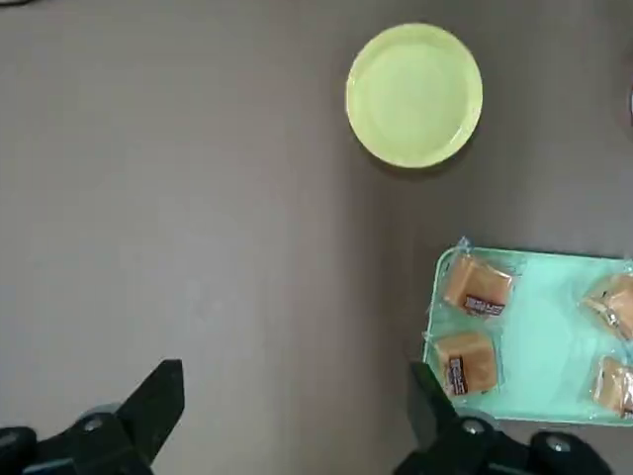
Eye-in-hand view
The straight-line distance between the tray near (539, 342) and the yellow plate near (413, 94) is 41.8 cm.
